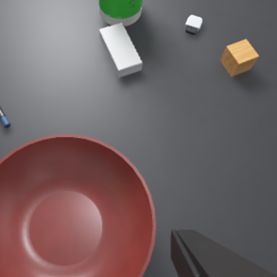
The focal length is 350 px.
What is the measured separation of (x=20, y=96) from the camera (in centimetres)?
42.6

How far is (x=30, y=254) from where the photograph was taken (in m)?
0.350

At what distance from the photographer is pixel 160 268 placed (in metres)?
0.361

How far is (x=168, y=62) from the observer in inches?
18.25

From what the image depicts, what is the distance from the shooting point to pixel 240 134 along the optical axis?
1.410 ft

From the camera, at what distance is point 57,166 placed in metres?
0.379

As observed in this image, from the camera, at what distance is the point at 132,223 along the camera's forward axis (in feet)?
1.173

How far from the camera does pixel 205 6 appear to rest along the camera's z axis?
0.507 m
